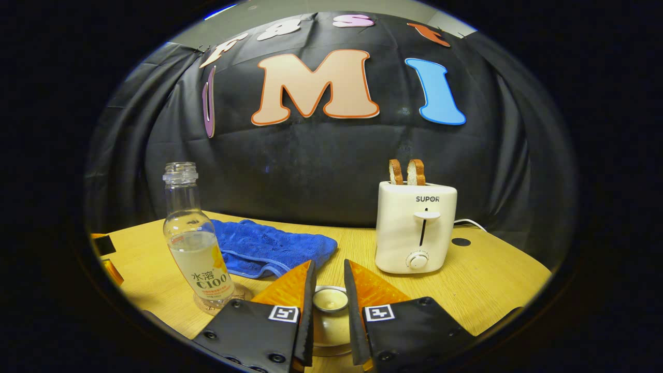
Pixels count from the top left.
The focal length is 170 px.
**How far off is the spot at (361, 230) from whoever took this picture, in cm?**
50.0

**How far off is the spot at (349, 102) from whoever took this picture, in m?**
0.402

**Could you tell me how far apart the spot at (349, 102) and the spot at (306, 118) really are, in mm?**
135

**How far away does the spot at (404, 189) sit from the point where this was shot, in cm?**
22.1

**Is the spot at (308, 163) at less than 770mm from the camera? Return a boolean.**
True

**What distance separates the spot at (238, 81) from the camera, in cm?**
41.2

